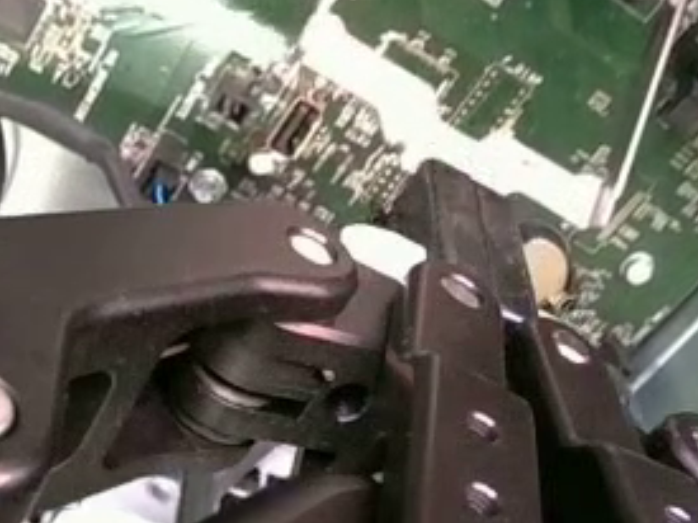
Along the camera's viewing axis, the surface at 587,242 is 232 mm out.
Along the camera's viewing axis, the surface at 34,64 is 208 mm out.
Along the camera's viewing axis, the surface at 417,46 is 207 mm out.
